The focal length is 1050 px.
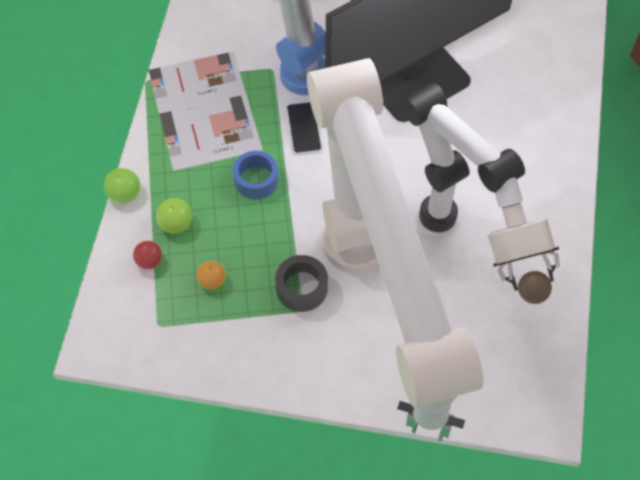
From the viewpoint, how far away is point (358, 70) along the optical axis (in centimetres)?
194.5

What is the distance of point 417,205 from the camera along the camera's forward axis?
2342 mm

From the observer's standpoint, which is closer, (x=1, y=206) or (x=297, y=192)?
(x=297, y=192)

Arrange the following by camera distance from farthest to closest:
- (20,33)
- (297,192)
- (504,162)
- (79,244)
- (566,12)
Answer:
(20,33) > (79,244) > (566,12) > (297,192) > (504,162)

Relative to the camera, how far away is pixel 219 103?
8.107 feet

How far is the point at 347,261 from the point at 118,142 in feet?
5.067

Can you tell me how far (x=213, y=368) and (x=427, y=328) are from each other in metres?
0.573

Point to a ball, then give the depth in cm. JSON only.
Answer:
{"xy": [534, 287], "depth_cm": 204.1}

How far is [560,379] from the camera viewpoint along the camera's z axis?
214.7 cm

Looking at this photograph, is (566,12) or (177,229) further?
(566,12)

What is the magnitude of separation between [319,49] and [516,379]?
2.829ft

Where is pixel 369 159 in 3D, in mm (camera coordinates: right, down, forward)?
(89, -145, 1886)

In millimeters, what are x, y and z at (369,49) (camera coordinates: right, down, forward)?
(107, -411, 2258)

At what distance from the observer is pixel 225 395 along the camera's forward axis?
2129 mm

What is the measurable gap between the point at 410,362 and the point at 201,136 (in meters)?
0.930

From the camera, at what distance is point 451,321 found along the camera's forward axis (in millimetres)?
2208

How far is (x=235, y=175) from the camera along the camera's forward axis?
2.320 meters

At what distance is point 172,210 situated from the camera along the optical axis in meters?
2.251
